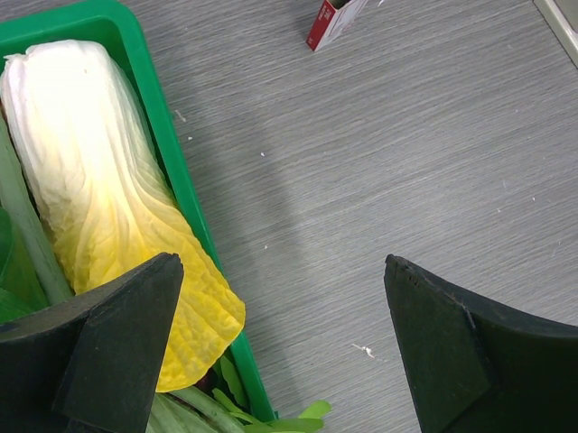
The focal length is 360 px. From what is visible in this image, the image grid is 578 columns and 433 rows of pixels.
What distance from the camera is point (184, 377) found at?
160 millimetres

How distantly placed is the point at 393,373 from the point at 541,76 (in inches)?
11.23

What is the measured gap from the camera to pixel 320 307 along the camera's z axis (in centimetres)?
29.6

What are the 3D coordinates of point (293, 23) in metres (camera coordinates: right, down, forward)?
(0.003, -0.149, 0.268)

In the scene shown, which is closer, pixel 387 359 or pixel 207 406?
pixel 207 406

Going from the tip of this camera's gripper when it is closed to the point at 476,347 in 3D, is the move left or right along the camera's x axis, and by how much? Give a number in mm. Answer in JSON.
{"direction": "right", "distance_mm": 45}

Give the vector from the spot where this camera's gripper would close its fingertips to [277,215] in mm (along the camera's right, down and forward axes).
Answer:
(-6, -21, 134)

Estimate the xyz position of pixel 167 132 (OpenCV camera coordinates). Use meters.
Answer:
(-0.071, -0.050, 0.206)

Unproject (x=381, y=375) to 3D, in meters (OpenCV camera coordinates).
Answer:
(0.081, 0.138, 0.310)

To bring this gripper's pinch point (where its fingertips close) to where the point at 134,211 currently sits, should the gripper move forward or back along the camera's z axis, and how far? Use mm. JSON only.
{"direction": "forward", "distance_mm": 44}

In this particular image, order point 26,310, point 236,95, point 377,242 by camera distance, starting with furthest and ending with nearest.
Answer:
point 377,242 → point 236,95 → point 26,310

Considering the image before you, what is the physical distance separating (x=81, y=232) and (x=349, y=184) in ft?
0.630

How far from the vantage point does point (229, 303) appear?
0.631 feet

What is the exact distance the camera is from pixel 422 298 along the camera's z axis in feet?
0.359

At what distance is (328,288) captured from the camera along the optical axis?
0.295 meters

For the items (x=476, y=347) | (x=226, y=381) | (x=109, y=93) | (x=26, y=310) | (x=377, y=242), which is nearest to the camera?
(x=476, y=347)

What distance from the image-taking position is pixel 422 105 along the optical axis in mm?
288

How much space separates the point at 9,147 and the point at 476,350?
0.234m

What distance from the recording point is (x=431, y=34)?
282 mm

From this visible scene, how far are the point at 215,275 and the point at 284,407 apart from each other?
0.561 feet

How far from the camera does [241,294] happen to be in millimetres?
287

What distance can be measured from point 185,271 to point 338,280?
14.6cm

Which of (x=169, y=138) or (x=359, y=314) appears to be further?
(x=359, y=314)

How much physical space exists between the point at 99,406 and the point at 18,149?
17.2 cm

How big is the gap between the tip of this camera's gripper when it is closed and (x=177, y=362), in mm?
69

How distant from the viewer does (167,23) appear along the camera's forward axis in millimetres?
258

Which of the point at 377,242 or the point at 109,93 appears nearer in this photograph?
the point at 109,93
